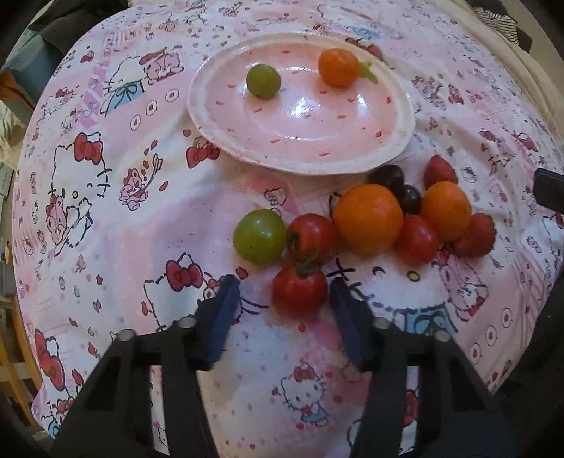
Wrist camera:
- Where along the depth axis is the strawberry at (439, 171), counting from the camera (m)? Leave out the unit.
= 0.13
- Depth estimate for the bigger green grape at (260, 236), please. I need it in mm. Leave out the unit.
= 112
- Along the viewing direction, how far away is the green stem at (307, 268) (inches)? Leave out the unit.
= 4
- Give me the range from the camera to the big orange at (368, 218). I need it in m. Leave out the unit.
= 0.11
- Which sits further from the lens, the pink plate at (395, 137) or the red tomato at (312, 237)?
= pink plate
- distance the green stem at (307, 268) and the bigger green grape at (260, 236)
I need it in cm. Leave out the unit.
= 3
